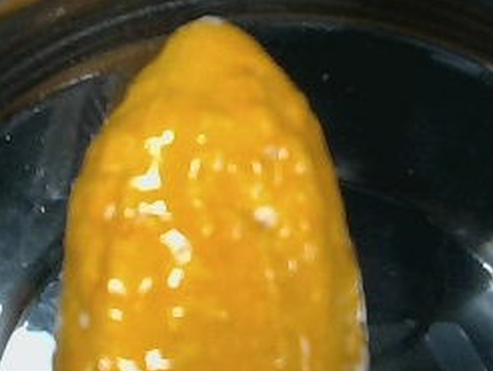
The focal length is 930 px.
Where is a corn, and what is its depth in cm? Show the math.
Location: (213, 333)
Endpoints: (60, 325), (360, 312)
Span in pixels = √((360 − 60)² + (325 − 312)²) = 300 px
True span ≈ 4.0 cm
Distance = focal length × true span ÷ span in pixels = 930 × 4.0 ÷ 300 = 12.4 cm
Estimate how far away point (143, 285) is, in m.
0.120
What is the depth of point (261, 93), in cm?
12.7
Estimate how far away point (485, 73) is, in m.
0.185
